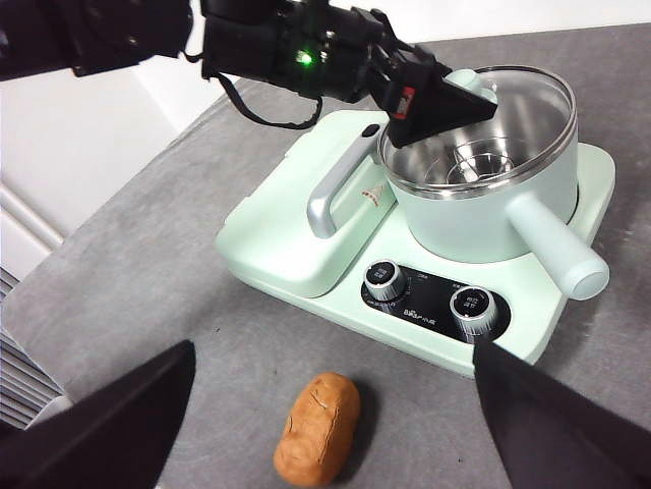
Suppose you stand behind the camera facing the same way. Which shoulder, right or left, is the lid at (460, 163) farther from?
left
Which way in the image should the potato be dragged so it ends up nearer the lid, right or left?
right
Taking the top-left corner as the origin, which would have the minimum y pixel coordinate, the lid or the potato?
the lid
